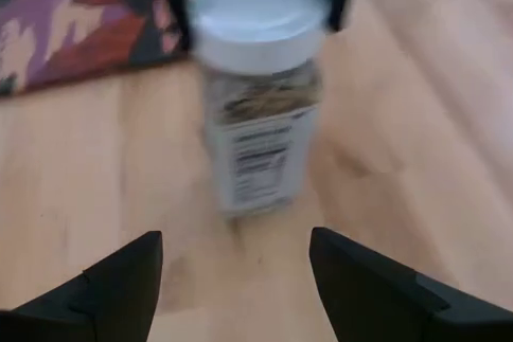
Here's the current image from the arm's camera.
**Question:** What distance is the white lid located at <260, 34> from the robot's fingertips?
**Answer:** 6.6 centimeters.

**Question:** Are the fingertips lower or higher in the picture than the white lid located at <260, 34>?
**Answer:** Lower.

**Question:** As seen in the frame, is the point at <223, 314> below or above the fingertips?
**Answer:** Below.

